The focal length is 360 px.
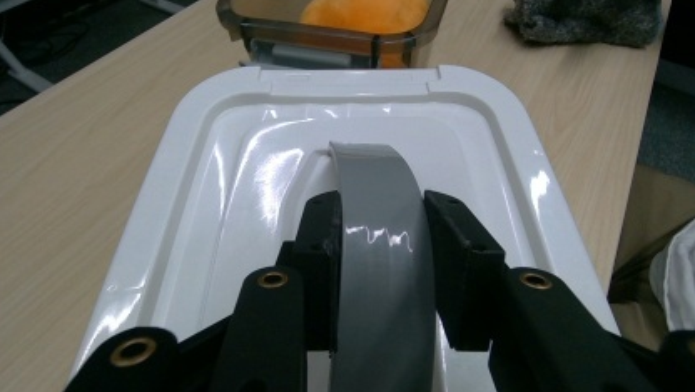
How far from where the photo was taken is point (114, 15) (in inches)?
77.53

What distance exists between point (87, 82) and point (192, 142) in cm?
39.1

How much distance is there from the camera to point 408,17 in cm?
32.1

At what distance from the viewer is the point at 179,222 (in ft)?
0.437

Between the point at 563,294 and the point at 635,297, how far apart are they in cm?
41.7

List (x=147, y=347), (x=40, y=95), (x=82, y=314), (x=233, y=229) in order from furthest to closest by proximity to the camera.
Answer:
(x=40, y=95), (x=82, y=314), (x=233, y=229), (x=147, y=347)

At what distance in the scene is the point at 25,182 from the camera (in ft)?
1.127

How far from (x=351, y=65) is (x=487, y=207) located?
0.512 ft

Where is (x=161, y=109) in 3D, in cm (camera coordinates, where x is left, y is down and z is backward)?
(20.5, -9.6, -40.0)

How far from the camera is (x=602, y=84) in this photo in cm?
39.4

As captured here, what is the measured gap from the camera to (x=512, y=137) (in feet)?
0.524

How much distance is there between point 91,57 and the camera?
1.734 meters

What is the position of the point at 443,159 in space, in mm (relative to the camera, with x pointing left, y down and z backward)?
(-40, -15, -153)

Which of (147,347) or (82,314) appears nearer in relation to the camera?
(147,347)

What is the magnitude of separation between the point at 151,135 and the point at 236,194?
286 millimetres

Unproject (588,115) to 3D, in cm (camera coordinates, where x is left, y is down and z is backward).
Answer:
(-24.6, -8.2, -36.6)

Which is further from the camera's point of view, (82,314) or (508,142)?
(82,314)

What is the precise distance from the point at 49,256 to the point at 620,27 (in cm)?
62.5

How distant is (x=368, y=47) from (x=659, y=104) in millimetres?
1577

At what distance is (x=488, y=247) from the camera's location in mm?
71

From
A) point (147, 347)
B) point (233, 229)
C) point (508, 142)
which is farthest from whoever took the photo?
point (508, 142)

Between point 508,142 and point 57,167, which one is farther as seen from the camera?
point 57,167

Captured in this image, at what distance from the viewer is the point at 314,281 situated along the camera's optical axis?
7.3 cm
